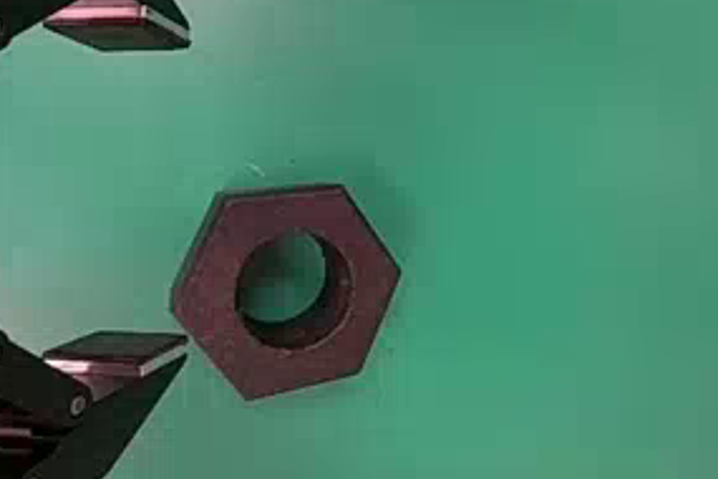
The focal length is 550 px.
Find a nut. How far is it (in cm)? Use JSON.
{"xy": [306, 351], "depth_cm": 23.4}
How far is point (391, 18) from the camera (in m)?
0.298
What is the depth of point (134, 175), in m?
0.252
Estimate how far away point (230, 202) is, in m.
0.220
